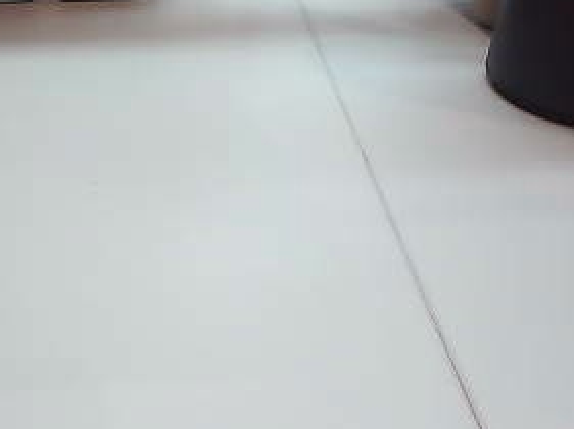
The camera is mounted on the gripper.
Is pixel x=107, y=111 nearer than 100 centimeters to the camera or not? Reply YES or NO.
YES.
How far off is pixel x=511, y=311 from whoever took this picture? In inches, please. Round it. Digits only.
15
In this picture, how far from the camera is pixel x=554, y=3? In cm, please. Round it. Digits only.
54
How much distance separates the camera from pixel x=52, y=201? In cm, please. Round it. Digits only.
45
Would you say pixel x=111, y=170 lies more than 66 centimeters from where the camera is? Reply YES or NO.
NO.
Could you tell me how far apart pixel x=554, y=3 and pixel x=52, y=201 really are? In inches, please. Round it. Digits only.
12
